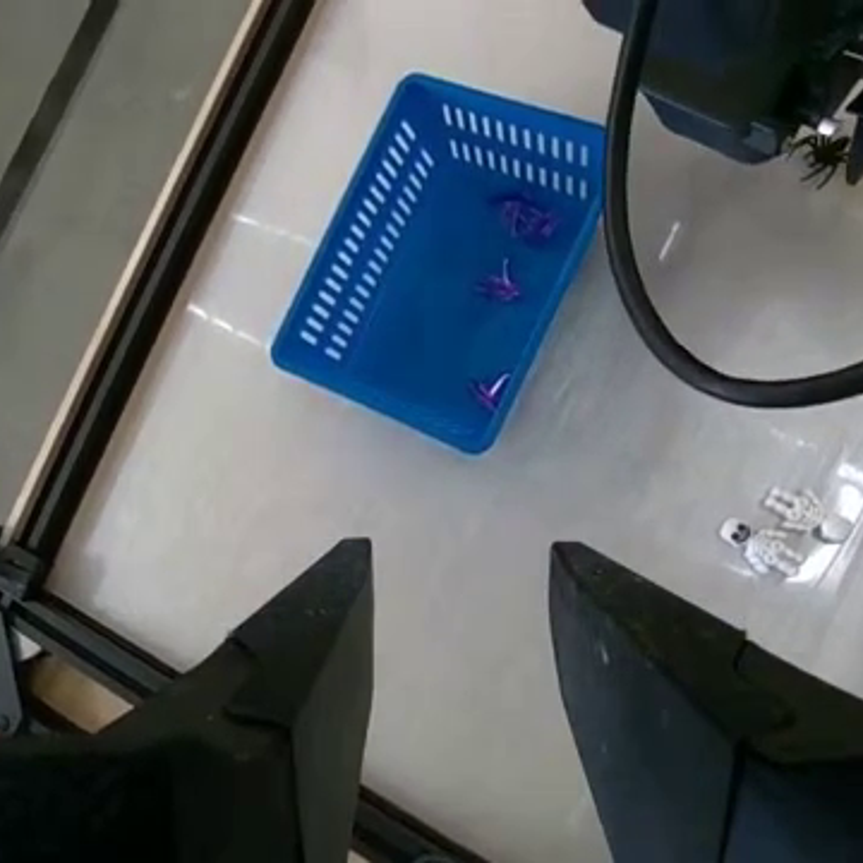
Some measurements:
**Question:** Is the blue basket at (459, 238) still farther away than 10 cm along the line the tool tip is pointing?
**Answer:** yes

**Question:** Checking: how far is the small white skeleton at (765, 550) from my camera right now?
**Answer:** 33.8 cm

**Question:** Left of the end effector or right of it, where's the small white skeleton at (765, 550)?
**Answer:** right

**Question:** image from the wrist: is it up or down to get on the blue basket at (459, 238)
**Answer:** up

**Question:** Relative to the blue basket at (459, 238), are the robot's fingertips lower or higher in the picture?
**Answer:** lower

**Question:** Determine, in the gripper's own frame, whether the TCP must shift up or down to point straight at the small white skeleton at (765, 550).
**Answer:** down

